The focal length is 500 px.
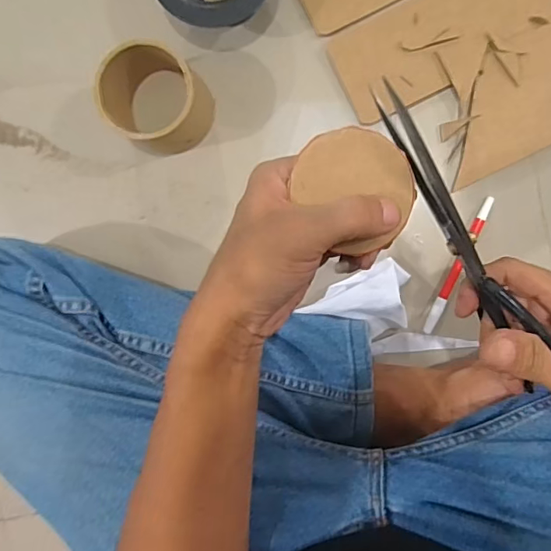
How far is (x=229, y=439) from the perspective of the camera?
308mm

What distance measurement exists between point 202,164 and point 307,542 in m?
0.342

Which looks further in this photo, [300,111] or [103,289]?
[300,111]

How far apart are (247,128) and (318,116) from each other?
0.071 meters

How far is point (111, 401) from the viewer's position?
1.332 feet

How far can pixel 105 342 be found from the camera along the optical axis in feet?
1.379

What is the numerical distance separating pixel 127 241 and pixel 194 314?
0.262m

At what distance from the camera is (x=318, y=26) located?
18.35 inches

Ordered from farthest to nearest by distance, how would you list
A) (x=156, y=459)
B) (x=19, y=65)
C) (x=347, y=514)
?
1. (x=19, y=65)
2. (x=347, y=514)
3. (x=156, y=459)

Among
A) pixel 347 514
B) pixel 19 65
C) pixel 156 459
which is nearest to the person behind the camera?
pixel 156 459

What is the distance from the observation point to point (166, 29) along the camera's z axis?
0.495m

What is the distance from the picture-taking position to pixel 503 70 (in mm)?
439

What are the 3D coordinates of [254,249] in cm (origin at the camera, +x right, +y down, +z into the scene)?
(-1.0, -1.4, 26.4)

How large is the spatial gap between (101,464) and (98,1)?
41.1 centimetres

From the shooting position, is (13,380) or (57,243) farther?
(57,243)

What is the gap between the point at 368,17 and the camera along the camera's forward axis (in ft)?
1.512

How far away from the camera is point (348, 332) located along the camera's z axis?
45.7cm

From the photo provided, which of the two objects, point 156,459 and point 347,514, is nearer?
point 156,459

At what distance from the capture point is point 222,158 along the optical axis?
1.632 feet

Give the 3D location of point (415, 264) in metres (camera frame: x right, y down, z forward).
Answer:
(0.138, -0.011, 0.474)

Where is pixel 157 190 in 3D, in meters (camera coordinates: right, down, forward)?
(-0.113, -0.084, 0.509)

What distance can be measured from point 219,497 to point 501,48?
0.440m

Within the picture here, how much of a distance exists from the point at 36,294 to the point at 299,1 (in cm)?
34.6
